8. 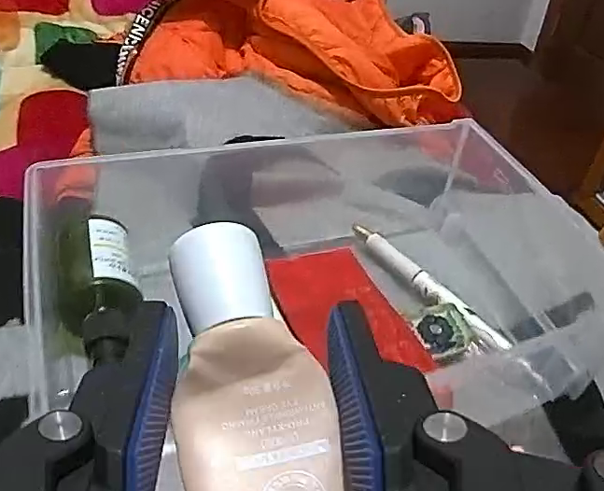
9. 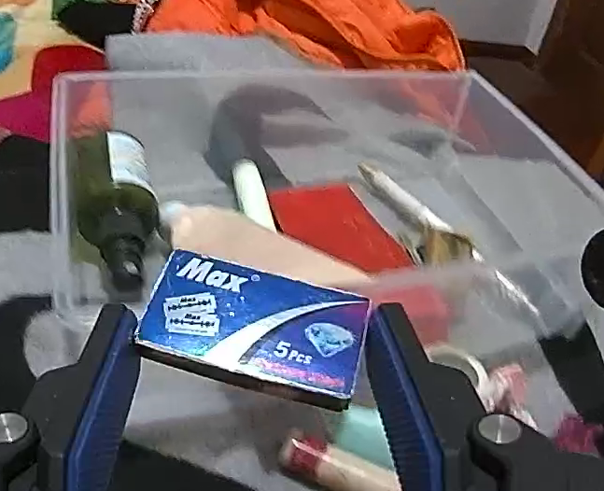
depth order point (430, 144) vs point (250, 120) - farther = point (430, 144)
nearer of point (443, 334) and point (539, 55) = point (443, 334)
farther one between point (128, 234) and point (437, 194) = point (437, 194)
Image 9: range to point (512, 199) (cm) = 33.2
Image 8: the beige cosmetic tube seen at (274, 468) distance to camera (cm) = 9.7
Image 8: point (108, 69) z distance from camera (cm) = 61.8
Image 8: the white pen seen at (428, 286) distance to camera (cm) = 31.6
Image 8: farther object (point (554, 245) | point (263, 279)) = point (554, 245)
